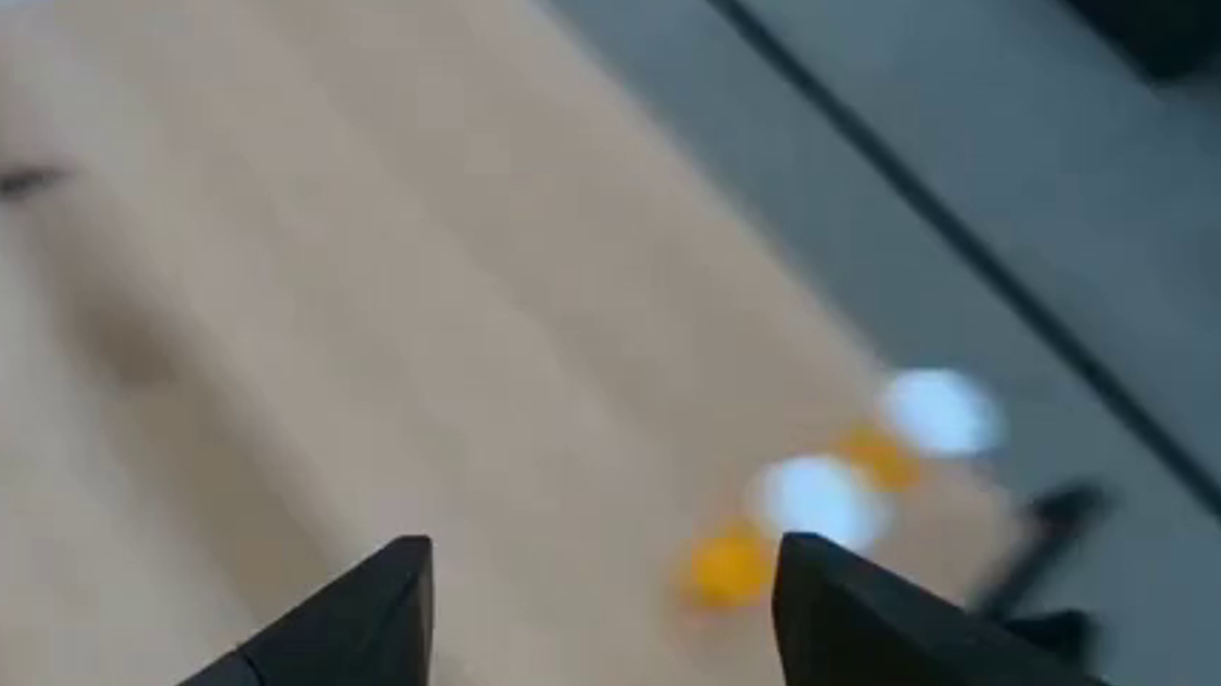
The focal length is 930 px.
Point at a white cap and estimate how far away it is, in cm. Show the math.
Pixel: (943, 414)
Opposite edges: (942, 371), (942, 456)
Apparent size = 456 − 371 = 85 px
Actual size ≈ 2.4 cm
Distance from the camera = focal length × actual size / apparent size = 930 × 2.4 / 85 = 26.3 cm
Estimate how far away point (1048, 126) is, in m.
2.13
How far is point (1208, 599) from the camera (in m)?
1.65
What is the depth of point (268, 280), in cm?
28.3
